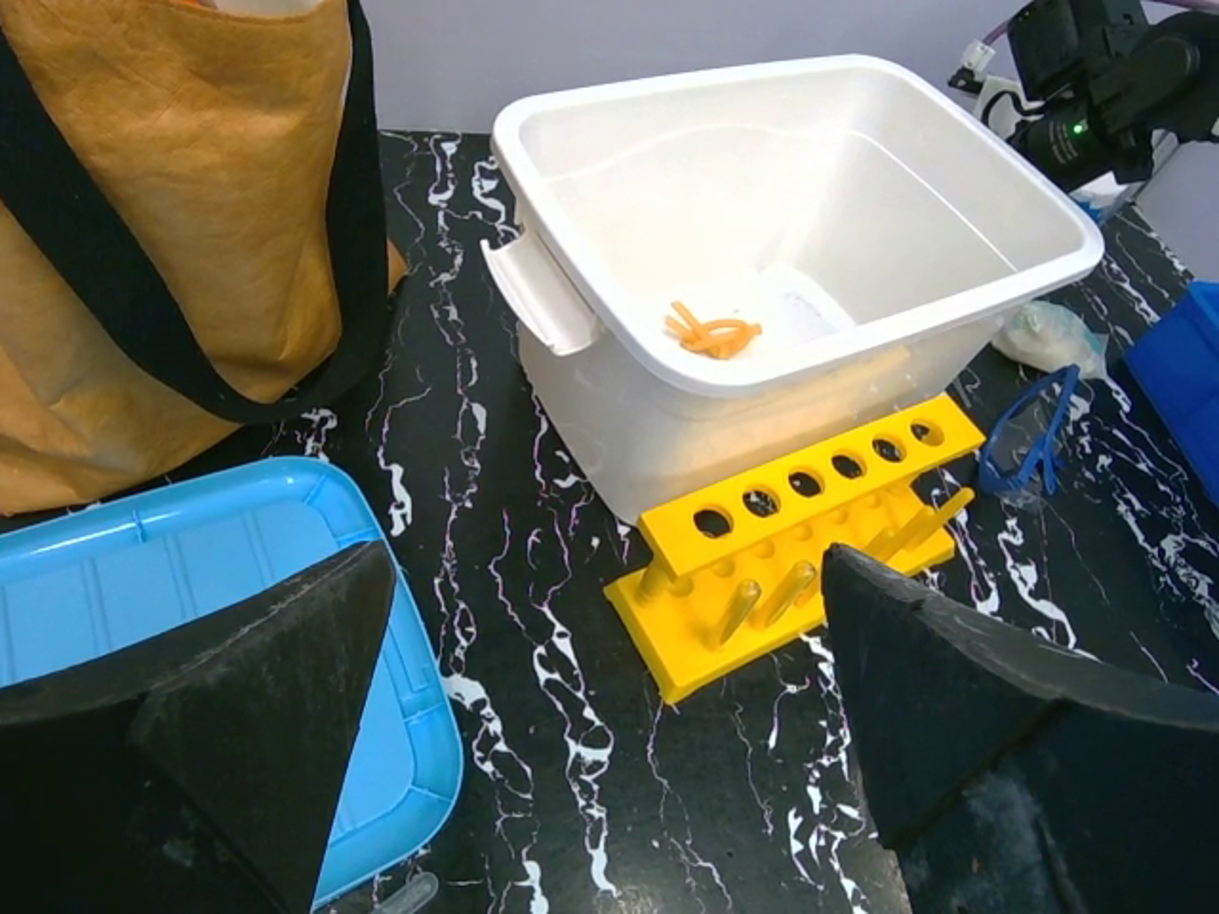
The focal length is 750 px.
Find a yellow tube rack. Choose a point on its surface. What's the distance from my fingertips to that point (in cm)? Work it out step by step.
Where the fingertips would meet: pixel (602, 560), depth ~ 14.9 cm
Yellow tube rack: pixel (726, 617), depth ~ 39.8 cm
Forward = object depth - fingertip depth = 39.8 - 14.9 = 24.9 cm
Right of the fingertips ~ 6.3 cm
Down from the fingertips ~ 6.3 cm
Straight-line distance = sqrt(forward**2 + right**2 + down**2) = sqrt(24.9**2 + 6.3**2 + 6.3**2) = 26.4 cm
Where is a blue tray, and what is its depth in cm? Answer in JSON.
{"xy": [99, 579], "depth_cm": 39.8}
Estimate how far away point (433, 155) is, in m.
0.67
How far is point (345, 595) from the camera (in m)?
0.12
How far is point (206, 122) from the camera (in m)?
0.28
